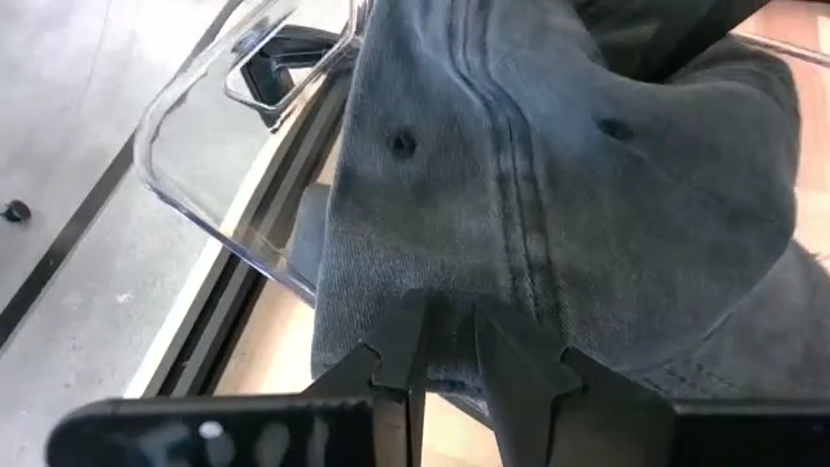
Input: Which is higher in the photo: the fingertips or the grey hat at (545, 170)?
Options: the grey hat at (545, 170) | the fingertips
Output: the grey hat at (545, 170)
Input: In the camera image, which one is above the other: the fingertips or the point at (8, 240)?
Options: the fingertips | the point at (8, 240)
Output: the point at (8, 240)
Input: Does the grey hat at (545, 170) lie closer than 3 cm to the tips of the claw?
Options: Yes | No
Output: No
